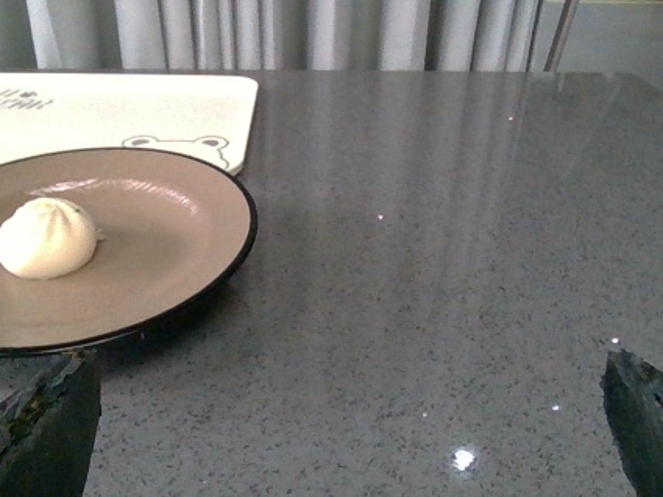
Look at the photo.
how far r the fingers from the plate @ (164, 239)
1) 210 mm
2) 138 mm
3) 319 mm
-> 3
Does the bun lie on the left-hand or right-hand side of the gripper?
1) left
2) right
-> 1
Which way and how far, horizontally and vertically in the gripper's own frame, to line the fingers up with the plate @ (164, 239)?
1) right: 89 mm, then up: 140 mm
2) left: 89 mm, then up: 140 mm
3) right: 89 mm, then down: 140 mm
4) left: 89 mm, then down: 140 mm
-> 4
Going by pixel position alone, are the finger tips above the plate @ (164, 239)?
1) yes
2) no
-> 2
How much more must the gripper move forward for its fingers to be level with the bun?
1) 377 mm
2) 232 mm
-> 2
